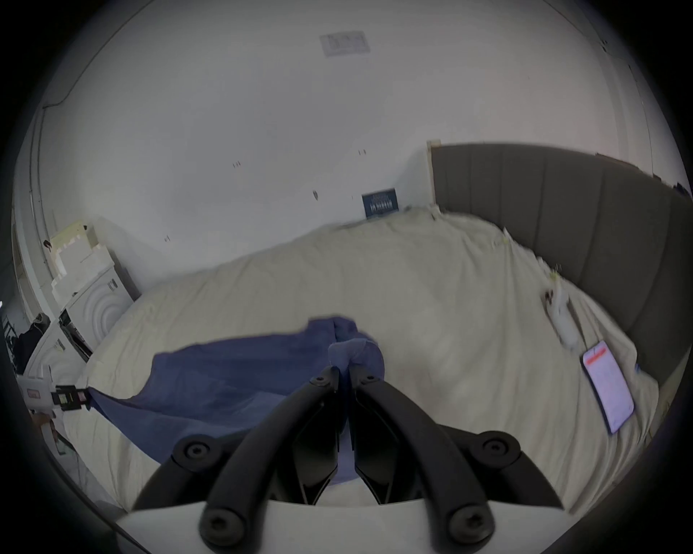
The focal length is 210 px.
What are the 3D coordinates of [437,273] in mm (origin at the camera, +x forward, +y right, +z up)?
(449, 211, 10)

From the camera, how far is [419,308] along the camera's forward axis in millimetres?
381

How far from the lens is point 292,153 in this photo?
842mm

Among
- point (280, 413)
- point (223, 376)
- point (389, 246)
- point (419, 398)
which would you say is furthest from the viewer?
point (389, 246)

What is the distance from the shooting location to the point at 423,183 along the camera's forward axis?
3.178ft

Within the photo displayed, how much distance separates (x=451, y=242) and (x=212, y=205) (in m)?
1.12

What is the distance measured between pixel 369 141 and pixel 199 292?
1033 millimetres

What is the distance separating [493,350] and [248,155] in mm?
1145

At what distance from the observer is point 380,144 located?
0.86 metres

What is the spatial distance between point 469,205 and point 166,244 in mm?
1610

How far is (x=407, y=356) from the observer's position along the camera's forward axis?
30.6cm

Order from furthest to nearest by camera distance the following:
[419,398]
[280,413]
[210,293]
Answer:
[210,293], [419,398], [280,413]

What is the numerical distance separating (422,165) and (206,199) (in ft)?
3.78

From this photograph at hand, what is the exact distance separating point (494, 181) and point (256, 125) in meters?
1.01

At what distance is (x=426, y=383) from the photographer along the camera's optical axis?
0.26 meters

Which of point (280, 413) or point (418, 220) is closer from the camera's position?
point (280, 413)

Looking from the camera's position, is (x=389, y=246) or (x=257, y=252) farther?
(x=257, y=252)

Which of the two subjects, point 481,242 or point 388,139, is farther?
point 388,139

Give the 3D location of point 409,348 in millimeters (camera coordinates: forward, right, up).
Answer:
(317, 104, -117)

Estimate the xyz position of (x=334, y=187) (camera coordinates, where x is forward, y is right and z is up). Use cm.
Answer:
(94.8, -6.3, 44.6)

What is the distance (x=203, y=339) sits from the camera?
446 millimetres

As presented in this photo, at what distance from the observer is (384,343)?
1.113 feet

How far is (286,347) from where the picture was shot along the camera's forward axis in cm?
35.6
